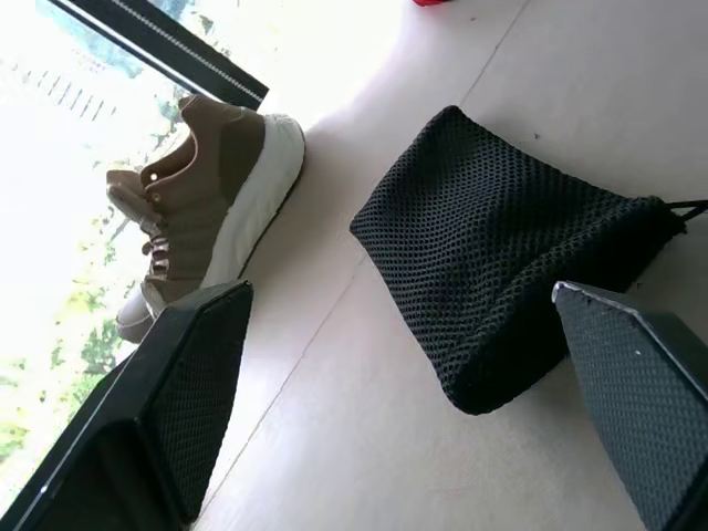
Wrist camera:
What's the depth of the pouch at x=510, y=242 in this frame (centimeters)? around 15.4cm
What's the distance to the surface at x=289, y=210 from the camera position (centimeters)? around 36.9cm
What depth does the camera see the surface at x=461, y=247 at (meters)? around 0.170m
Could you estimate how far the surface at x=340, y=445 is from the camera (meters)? around 0.211m
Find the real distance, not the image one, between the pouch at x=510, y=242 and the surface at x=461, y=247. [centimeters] around 2.1cm
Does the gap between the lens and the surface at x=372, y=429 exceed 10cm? yes
